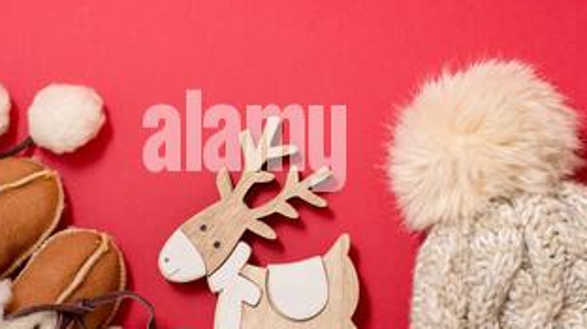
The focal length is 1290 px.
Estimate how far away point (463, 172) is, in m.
0.694
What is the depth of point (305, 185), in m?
0.744
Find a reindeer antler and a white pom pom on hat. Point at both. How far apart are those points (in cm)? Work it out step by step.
Reindeer antler: pixel (260, 177), depth ≈ 73.8 cm
White pom pom on hat: pixel (480, 141), depth ≈ 69.6 cm
Difference across the image ≈ 12.0 cm
Depth difference = 73.8 − 69.6 = 4.2 cm
Distance = √(difference across the image² + depth difference²) = √(12.0² + 4.2²) = 12.7 cm
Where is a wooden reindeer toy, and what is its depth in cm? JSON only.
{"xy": [275, 286], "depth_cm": 72.5}
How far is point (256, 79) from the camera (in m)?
0.757
